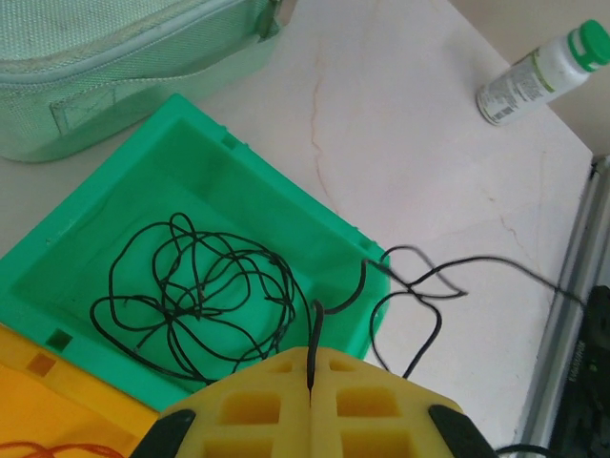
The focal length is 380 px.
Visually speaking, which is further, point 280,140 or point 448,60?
point 448,60

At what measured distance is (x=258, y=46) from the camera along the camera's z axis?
239 millimetres

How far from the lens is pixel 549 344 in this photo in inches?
14.01

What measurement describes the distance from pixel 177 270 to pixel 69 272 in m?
0.064

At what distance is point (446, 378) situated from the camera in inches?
11.75

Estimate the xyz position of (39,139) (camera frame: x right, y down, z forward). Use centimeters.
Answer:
(-13.9, -4.6, 19.4)

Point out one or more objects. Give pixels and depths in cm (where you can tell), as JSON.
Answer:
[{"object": "black strand", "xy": [419, 281]}, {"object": "green cap", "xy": [590, 45], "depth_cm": 30.5}]

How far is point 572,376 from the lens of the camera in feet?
1.157

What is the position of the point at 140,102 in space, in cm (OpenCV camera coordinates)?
(-9.5, -7.2, 21.4)

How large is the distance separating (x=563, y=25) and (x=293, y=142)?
377mm

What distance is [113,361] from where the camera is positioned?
0.143 m

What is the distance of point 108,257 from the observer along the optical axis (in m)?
0.215

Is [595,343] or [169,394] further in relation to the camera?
[595,343]

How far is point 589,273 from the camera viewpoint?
406mm

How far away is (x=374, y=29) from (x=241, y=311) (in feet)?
0.957

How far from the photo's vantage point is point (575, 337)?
369 millimetres

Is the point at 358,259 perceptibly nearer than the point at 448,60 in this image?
Yes

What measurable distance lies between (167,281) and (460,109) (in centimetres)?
32.7
